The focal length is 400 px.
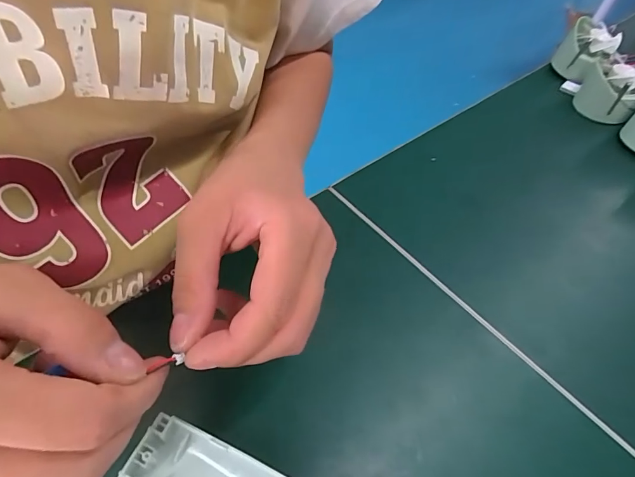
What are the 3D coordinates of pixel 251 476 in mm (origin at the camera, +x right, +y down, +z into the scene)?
(-34, 120, 197)

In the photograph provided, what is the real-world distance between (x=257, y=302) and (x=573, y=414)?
0.740ft

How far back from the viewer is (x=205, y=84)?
22.8 centimetres

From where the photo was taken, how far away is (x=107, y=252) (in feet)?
0.782

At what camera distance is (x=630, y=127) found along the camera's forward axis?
1.443 feet

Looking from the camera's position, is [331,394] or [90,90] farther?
[331,394]

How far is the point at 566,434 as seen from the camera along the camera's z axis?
0.260 m

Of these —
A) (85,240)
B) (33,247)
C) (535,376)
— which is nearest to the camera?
(33,247)

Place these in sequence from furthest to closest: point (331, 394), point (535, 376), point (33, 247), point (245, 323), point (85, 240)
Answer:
1. point (331, 394)
2. point (535, 376)
3. point (85, 240)
4. point (33, 247)
5. point (245, 323)

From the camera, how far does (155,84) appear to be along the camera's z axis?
0.640 feet

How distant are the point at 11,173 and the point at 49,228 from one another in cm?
3.4

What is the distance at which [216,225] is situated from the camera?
0.629ft

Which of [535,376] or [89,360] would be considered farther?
[535,376]

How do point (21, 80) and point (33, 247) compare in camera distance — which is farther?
point (33, 247)

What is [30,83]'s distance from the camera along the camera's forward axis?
6.66 inches

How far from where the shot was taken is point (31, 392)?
0.125m

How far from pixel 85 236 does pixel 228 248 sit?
9.7 centimetres

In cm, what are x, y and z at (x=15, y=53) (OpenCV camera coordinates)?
(-12.5, -7.6, 16.1)

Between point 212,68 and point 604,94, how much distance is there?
0.453 m

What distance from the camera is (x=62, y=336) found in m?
0.141

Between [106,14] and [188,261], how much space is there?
11.0 cm

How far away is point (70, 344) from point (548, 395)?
28.1 cm

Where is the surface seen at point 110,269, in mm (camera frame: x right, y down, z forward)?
(-127, 19, 238)
